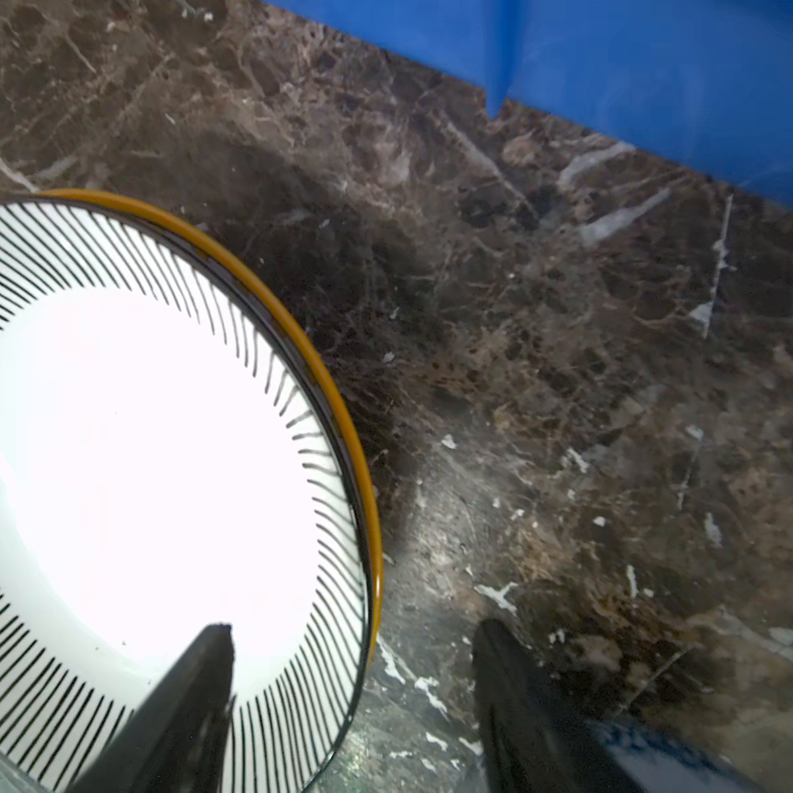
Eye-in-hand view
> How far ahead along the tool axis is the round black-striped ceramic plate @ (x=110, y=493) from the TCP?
Estimated 3.2 in.
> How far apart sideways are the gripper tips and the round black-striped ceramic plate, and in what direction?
Approximately 3.8 in to the left.
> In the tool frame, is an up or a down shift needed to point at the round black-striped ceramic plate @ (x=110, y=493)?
Move the gripper down.
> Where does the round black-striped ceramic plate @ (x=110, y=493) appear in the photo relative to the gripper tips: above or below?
In the photo, the round black-striped ceramic plate @ (x=110, y=493) is above the gripper tips.
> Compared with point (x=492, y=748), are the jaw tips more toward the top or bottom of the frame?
The jaw tips are closer to the top edge than point (x=492, y=748).
